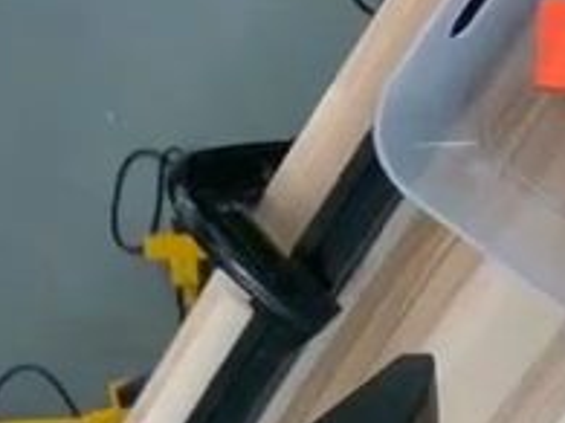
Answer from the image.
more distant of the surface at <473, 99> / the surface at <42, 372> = the surface at <42, 372>
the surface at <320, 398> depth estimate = 369 mm
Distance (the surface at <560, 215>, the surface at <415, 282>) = 60 mm
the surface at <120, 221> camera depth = 1449 mm
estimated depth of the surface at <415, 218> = 345 mm
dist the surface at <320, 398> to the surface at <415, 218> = 81 mm
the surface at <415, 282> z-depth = 348 mm
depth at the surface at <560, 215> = 321 mm
